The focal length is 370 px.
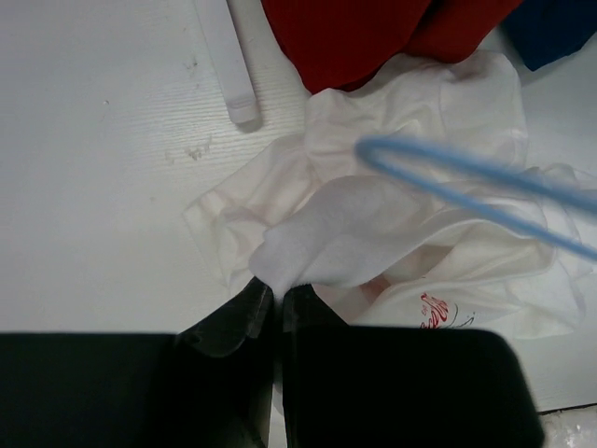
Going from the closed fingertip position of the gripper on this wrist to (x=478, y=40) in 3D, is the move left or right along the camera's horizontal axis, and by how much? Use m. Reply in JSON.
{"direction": "right", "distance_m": 0.137}

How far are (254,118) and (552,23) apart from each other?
0.287 m

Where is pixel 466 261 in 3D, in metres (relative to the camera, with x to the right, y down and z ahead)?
(0.125, 0.023, 0.263)

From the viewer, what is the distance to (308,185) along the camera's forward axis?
1.170 feet

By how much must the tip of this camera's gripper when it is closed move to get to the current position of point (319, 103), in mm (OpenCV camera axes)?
(29, -135, 191)

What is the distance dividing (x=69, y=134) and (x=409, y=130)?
335 millimetres

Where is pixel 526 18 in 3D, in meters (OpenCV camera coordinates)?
(0.211, -0.193, 0.328)

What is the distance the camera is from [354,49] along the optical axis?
31.3 cm

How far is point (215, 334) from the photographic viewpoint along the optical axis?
7.8 cm

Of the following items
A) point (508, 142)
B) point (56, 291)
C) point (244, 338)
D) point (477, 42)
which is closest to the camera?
point (244, 338)

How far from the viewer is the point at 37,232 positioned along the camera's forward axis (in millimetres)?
370

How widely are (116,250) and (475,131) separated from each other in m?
0.371

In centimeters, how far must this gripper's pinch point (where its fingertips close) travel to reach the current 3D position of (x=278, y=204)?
21.5

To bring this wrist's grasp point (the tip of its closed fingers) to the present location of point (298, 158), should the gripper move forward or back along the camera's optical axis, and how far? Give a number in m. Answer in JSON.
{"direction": "forward", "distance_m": 0.208}

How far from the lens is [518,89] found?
331mm

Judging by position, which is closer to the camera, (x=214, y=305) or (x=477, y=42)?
(x=477, y=42)

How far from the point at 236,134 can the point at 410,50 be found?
0.178 metres

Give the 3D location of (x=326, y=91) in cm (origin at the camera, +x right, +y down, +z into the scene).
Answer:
(2.9, -12.8, 33.7)

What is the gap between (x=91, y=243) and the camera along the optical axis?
371 mm

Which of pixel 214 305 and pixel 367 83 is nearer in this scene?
pixel 367 83

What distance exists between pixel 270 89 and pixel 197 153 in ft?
0.317

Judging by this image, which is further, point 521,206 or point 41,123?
point 41,123

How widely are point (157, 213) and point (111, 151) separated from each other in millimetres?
77

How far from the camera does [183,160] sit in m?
0.366

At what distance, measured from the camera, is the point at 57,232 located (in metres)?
0.370

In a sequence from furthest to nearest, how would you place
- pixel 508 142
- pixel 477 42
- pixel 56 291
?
pixel 56 291
pixel 508 142
pixel 477 42

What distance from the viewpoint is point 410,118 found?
335mm
